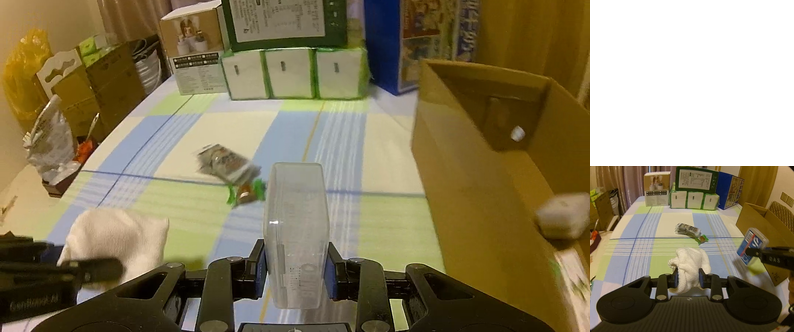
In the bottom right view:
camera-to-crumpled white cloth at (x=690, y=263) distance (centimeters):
14
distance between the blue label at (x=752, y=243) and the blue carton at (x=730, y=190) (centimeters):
41
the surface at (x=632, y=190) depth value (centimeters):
110
